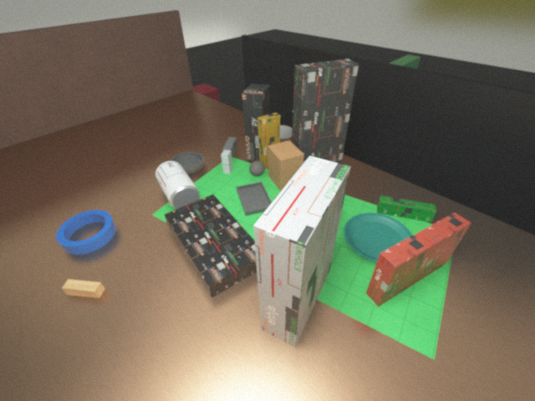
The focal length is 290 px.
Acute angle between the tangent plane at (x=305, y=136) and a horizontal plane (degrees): 90°
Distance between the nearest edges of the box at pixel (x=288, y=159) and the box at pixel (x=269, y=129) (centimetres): 3.3 cm
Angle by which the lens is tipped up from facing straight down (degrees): 50°
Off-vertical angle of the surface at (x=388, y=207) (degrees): 2°
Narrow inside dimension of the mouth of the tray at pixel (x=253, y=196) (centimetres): 5.8 cm
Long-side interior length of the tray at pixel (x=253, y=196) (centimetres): 8.9 cm
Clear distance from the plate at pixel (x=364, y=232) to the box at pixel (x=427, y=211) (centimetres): 1.4 cm
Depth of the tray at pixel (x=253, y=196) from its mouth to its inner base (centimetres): 0.8 cm
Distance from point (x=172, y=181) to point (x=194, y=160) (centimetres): 18.6 cm
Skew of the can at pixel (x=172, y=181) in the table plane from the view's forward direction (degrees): 31°
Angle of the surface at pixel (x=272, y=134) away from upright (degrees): 0°
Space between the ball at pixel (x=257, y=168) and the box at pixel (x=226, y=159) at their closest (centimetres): 4.9 cm
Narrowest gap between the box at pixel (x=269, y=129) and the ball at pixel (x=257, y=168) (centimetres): 1.1 cm
